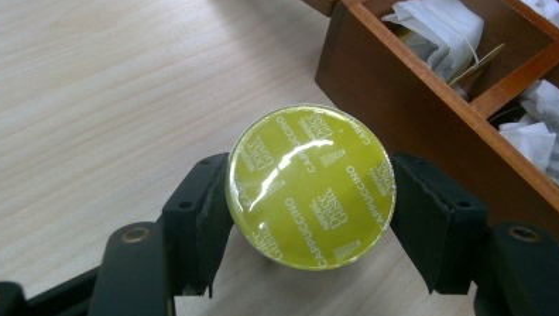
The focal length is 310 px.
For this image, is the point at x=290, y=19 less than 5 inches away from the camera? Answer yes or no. No.
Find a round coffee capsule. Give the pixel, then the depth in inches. x=309, y=186, 3.3 inches
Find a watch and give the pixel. Not in the image.
